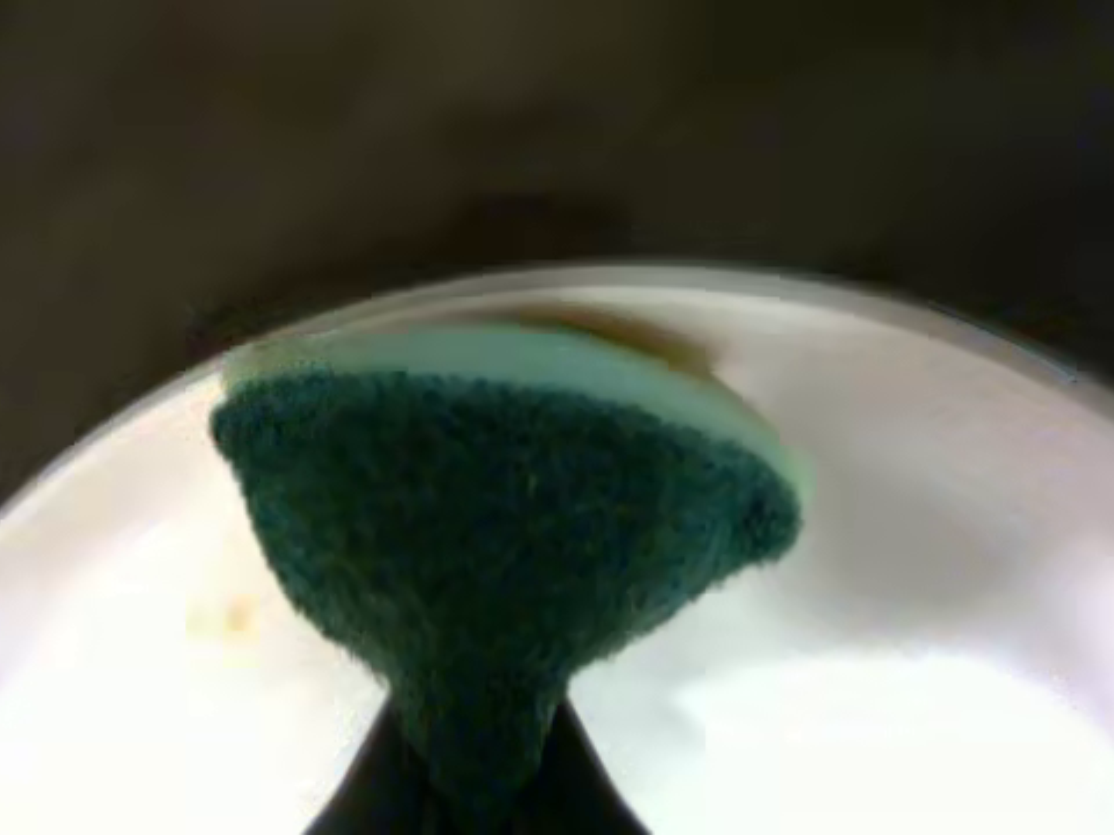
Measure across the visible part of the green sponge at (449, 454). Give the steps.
Actual size ≈ 4.0 cm
Edges: (337, 337), (627, 641)
Size in the image = √((627 − 337)² + (641 − 337)²) = 420 px
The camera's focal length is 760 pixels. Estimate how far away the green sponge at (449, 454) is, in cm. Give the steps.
Depth = focal length × actual size ÷ size in the image = 760 × 4.0 ÷ 420 = 7.2 cm
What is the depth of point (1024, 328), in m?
0.093
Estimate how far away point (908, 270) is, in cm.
9.2
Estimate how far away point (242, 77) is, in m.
0.092
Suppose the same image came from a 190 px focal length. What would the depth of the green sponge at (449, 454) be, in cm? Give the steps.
Depth = focal length × actual size ÷ size in the image = 190 × 4.0 ÷ 420 = 1.8 cm
